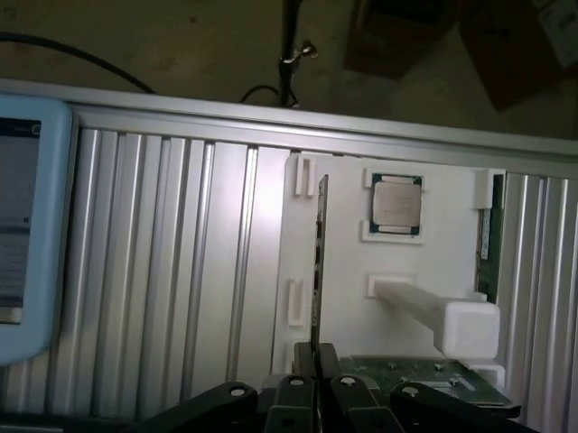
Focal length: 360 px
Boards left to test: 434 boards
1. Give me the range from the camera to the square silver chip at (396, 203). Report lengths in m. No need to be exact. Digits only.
0.31
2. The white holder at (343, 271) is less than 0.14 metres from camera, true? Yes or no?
No
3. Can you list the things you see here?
A gripper, a thin upright board, a processor chip, a white fixture, green circuit boards, a ridged metal surface, a device with a screen, a cable and boxes.
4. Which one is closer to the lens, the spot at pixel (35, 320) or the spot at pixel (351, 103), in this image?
spot at pixel (35, 320)
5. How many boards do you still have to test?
I still have 434 boards left to test.
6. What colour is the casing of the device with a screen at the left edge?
Its casing is light blue.
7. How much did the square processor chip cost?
I can't tell the chip's price from the photo.
